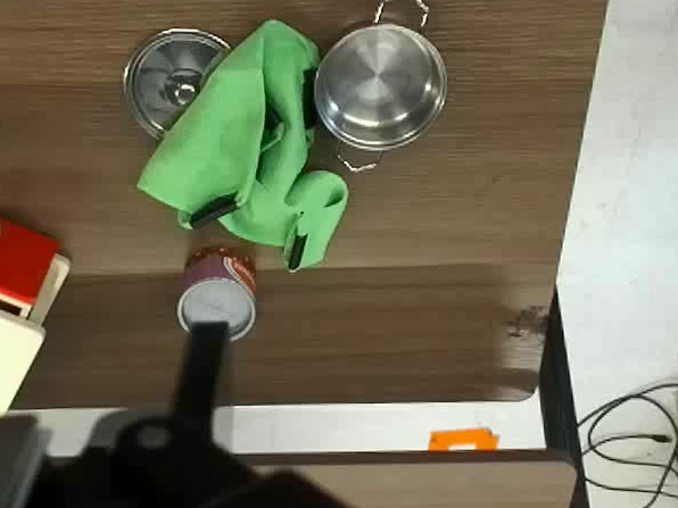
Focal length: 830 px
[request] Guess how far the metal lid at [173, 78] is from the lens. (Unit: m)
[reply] 0.646 m
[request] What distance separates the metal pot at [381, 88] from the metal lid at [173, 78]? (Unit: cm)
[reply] 16.1 cm
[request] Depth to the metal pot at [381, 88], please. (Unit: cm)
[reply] 64.5 cm
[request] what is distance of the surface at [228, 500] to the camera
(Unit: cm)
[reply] 9.3 cm
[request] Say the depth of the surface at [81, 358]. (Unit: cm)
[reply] 79.1 cm
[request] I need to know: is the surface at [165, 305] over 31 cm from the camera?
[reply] yes
